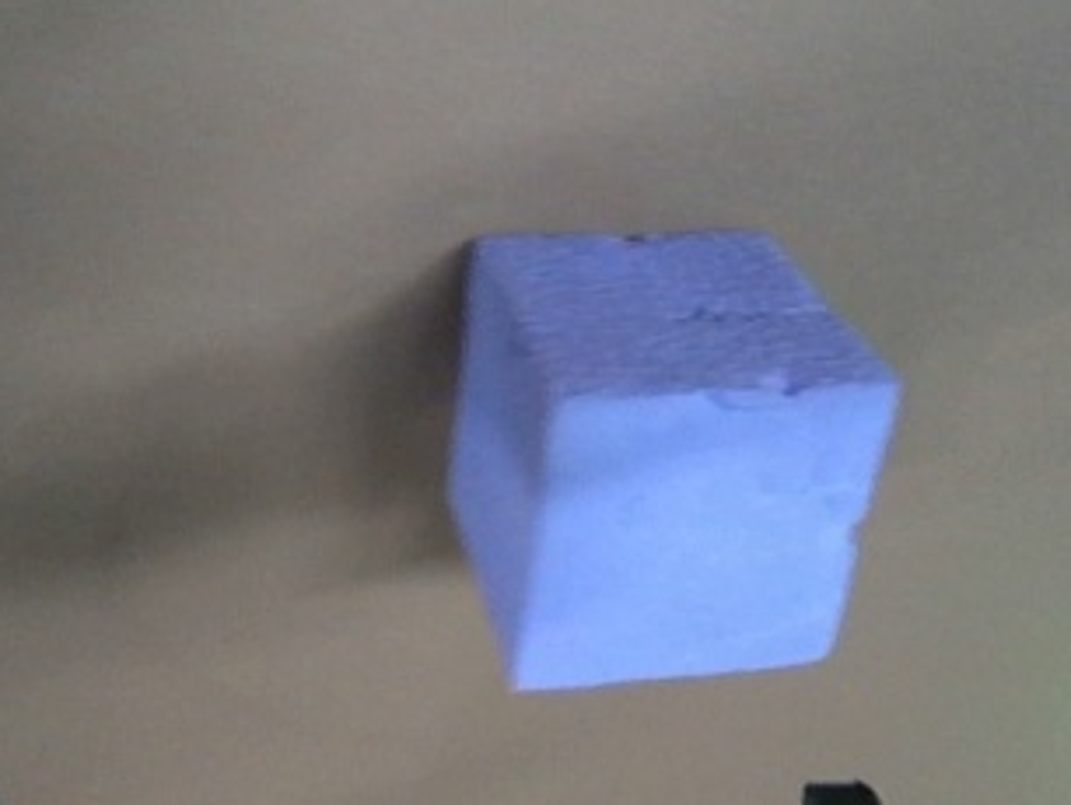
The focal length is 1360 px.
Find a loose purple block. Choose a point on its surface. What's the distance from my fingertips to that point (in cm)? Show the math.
Where the fingertips would meet: at (409, 803), depth ≈ 16.4 cm
Loose purple block: at (666, 463), depth ≈ 21.4 cm
Ahead = object depth - fingertip depth = 21.4 - 16.4 = 5.0 cm
Right of the fingertips ≈ 3.7 cm
Down from the fingertips ≈ -3.6 cm
Total distance = √(ahead² + right² + down²) = √(5.0² + 3.7² + (-3.6)²) = 7.2 cm
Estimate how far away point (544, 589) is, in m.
0.220
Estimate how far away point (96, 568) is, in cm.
27.0
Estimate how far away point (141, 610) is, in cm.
27.8
